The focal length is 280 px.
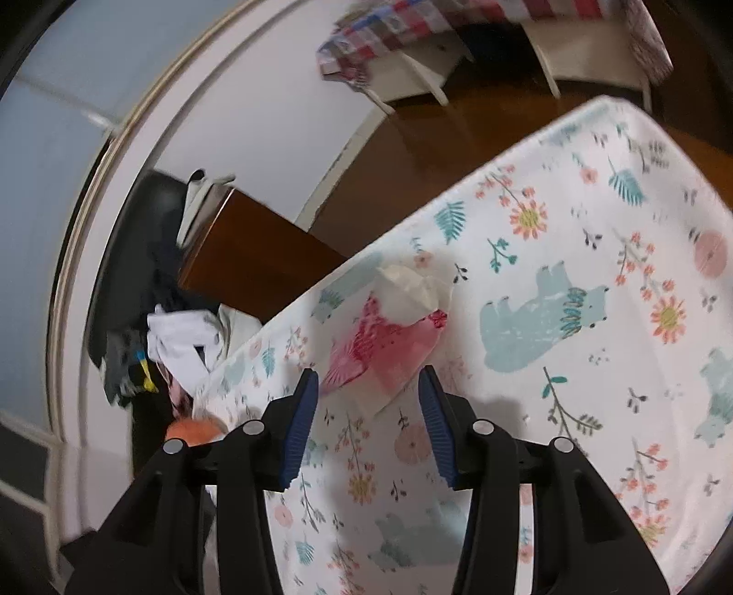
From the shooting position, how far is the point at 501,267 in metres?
0.127

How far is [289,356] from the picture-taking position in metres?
0.203

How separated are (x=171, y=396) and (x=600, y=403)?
32.27 inches

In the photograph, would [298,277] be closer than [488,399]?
No

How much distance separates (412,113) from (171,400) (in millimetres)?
1480

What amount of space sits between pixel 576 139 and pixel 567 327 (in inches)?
4.06

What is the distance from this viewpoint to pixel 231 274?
0.418 metres

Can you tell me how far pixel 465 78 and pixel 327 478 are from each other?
1510 millimetres

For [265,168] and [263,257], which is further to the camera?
[265,168]

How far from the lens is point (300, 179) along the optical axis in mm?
1191

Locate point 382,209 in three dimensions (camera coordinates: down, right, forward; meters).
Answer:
(-0.346, 0.055, 1.017)

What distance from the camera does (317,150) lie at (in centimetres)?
117.2

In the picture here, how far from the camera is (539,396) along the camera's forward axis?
0.099 meters

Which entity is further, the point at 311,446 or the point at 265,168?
the point at 265,168

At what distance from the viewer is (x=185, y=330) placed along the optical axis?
51.5 cm

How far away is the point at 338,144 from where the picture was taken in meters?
1.218

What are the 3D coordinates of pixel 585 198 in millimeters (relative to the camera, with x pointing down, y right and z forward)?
(-51, 108, 101)
